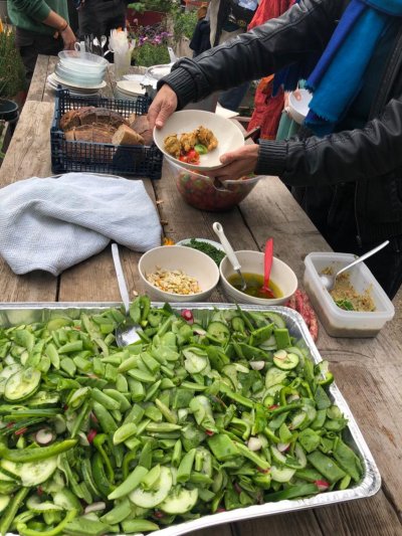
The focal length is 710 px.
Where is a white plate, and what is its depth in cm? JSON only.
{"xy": [193, 123], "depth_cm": 180.4}
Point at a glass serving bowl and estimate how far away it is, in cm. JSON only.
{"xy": [208, 189], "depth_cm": 173.6}
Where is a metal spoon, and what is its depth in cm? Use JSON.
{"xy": [128, 324], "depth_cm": 133.0}
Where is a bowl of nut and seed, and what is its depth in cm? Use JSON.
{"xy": [178, 274], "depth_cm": 152.6}
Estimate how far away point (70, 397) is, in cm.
114.4
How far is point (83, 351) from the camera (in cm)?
124.2
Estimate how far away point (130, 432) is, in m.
1.135
